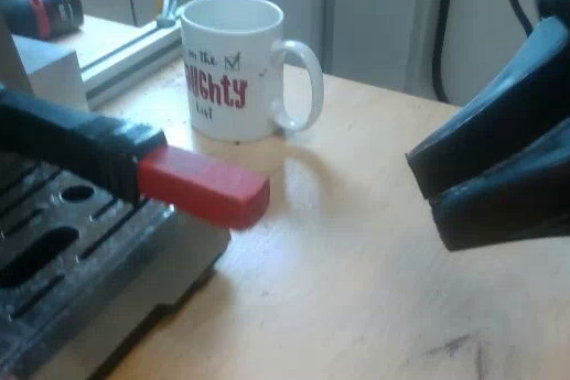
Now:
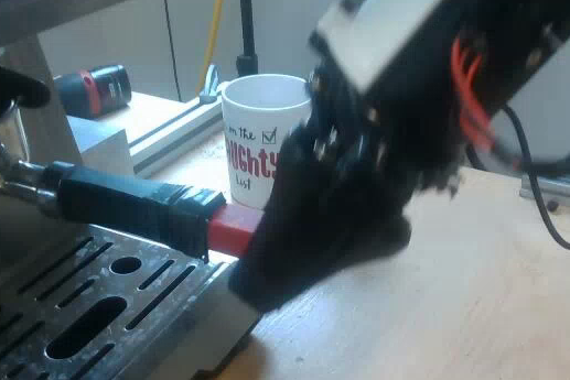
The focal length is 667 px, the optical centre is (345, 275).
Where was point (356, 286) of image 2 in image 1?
[324, 221]
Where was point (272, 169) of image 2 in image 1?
[236, 97]
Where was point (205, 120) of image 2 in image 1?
[163, 46]
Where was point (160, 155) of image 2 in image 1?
[115, 82]
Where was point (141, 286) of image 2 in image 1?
[95, 216]
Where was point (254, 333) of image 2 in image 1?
[217, 266]
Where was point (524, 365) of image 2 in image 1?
[494, 300]
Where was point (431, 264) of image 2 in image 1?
[401, 200]
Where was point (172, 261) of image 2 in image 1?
hidden
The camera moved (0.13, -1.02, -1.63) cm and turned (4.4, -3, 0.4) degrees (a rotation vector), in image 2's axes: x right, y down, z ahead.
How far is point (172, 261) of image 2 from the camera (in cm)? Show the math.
Same point in image 1: hidden, so can't triangulate
Depth ≈ 42.8 cm
